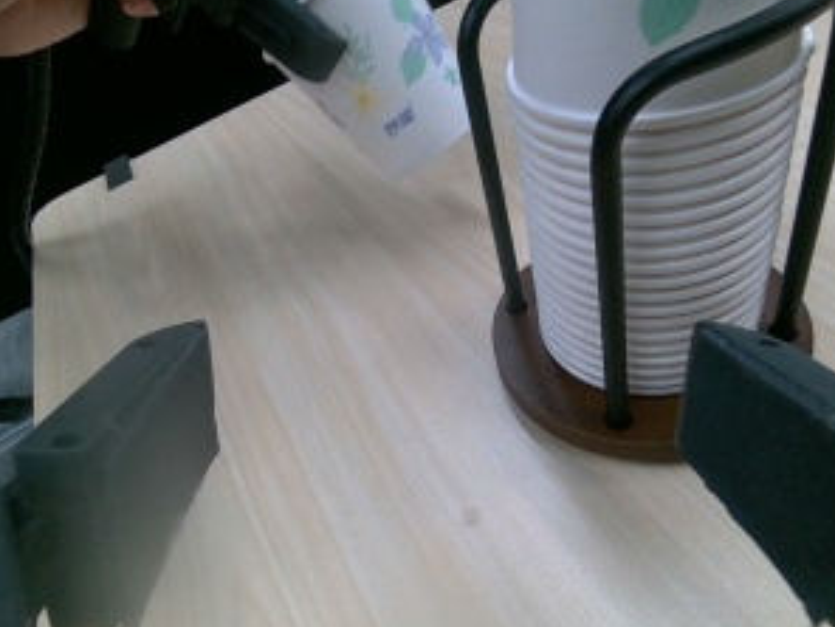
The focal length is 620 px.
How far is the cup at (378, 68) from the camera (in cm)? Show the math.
True size ≈ 5.8 cm
Edge pixels: (331, 117), (432, 14)
Size in pixels = √((432 - 331)² + (117 - 14)²) = 144 px
Depth = focal length × true size / size in pixels = 620 × 5.8 / 144 = 25.0 cm
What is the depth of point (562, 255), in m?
0.177
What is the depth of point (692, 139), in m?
0.138
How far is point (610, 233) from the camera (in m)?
0.140
